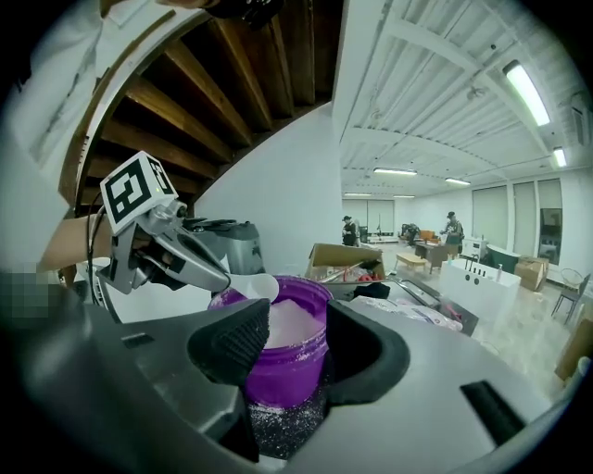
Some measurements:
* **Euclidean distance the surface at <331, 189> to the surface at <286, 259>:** 3 feet
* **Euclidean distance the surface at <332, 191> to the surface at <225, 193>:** 4 feet
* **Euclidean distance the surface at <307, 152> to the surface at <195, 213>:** 5 feet
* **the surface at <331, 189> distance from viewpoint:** 5 feet
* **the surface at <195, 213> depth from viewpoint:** 5 feet
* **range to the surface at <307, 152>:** 5 feet
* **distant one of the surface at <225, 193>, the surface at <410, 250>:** The surface at <410, 250>
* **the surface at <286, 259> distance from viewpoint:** 5 feet
